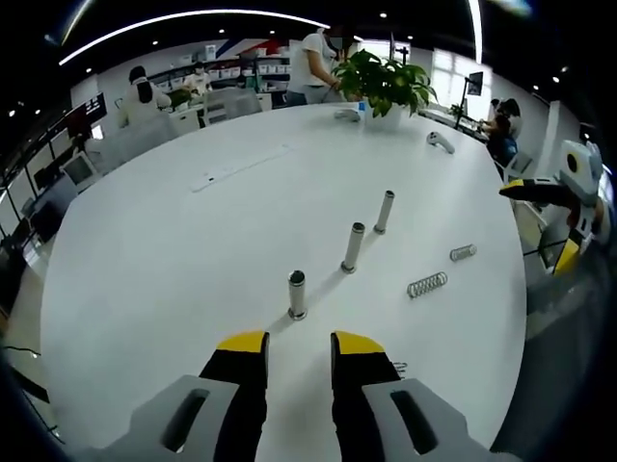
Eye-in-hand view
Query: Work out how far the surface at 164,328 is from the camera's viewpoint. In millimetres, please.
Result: around 156 mm
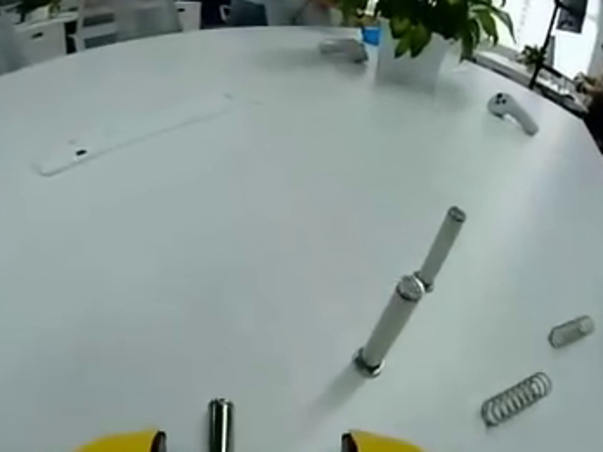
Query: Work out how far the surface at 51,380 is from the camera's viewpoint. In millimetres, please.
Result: around 134 mm
